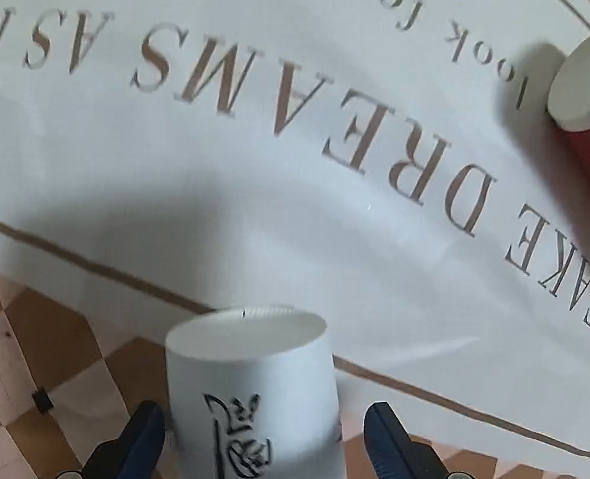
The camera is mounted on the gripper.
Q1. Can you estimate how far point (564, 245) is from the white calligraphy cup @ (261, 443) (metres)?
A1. 0.143 m

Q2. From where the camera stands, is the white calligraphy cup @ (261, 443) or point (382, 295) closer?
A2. the white calligraphy cup @ (261, 443)

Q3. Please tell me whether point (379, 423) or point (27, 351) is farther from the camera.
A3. point (27, 351)

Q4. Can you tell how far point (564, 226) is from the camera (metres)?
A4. 0.125 m

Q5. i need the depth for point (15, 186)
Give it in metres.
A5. 0.108 m

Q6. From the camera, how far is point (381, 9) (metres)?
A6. 0.107 m

